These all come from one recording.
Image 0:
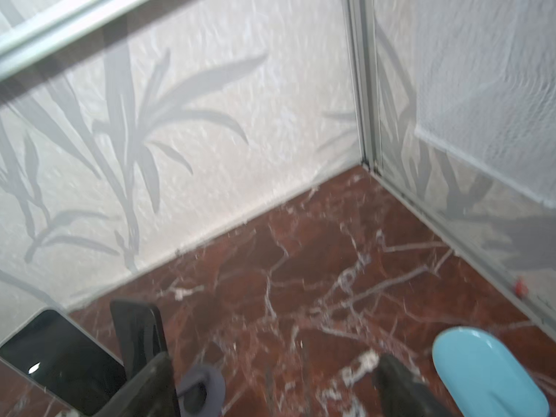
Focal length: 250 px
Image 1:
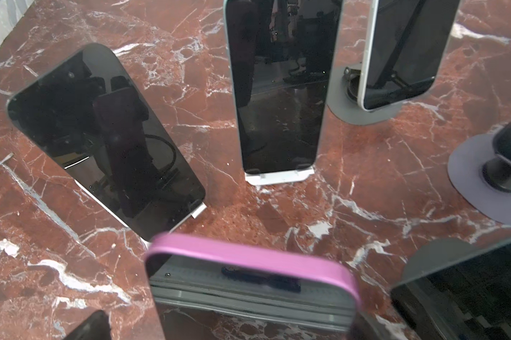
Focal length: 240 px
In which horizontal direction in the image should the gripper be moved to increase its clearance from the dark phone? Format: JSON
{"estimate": "right"}
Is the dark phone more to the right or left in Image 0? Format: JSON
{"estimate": "left"}
